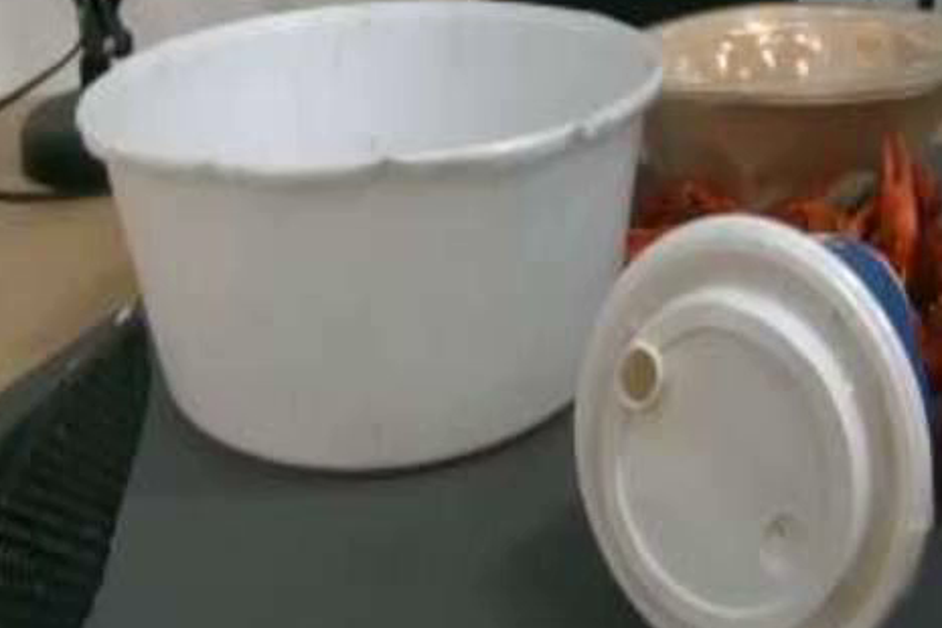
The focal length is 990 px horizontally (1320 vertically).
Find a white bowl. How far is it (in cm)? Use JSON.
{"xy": [377, 195], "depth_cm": 29.4}
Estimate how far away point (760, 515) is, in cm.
22.8
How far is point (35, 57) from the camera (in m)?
0.815
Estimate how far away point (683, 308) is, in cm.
23.5
